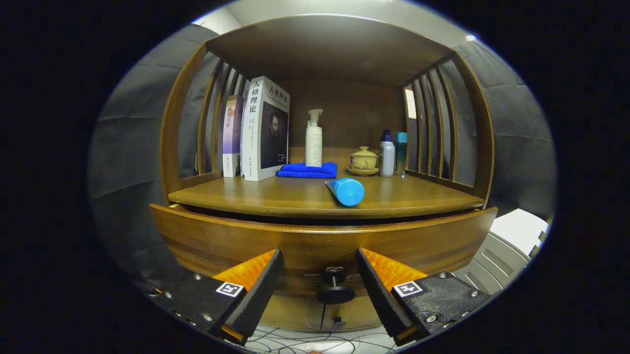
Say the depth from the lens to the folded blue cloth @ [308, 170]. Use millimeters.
Estimated at 367 mm.
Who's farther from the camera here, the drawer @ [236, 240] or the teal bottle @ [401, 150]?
The teal bottle sits farther back.
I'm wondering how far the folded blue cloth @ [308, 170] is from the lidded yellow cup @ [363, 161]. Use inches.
Estimated: 5.5 in.
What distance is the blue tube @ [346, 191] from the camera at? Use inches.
6.9 in, roughly.
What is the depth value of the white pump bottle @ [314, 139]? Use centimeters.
It's about 39.4 cm away.
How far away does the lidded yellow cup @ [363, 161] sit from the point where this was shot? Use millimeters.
About 386 mm from the camera.
